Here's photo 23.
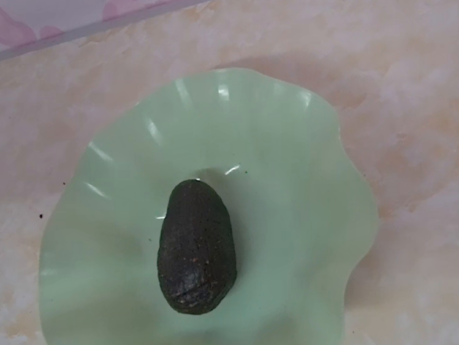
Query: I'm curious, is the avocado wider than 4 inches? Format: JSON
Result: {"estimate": false}
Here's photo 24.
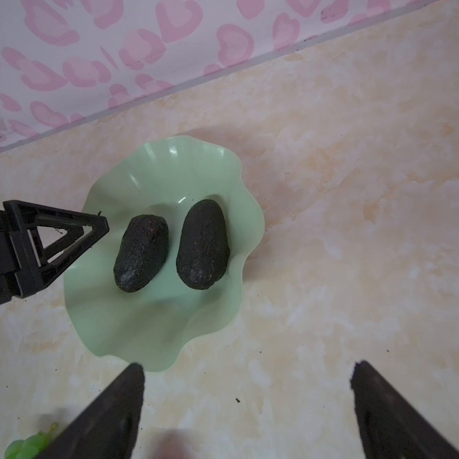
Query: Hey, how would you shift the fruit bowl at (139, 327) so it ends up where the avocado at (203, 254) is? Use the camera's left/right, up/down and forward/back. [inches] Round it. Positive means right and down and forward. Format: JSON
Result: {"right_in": 3, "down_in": -3, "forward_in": 0}
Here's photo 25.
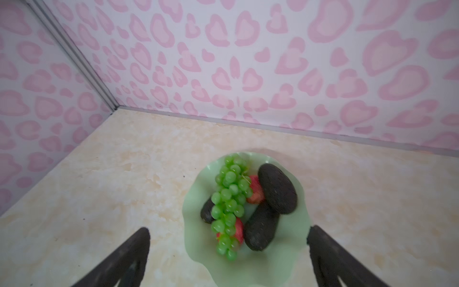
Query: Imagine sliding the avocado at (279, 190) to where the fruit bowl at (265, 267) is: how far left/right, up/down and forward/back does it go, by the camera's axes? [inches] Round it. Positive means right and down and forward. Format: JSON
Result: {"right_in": -1, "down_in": 4, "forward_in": -1}
